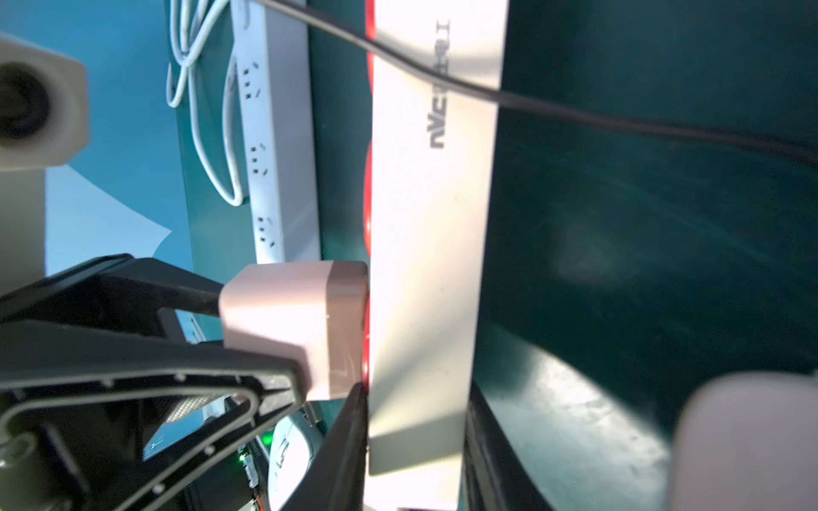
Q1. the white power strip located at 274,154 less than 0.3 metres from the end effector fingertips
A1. Yes

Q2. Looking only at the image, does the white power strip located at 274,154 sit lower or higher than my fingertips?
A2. Higher

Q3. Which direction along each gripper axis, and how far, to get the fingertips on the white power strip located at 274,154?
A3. 0.074 metres to the left, 0.059 metres up, 0.096 metres forward

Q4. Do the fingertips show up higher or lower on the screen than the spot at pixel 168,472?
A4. Higher

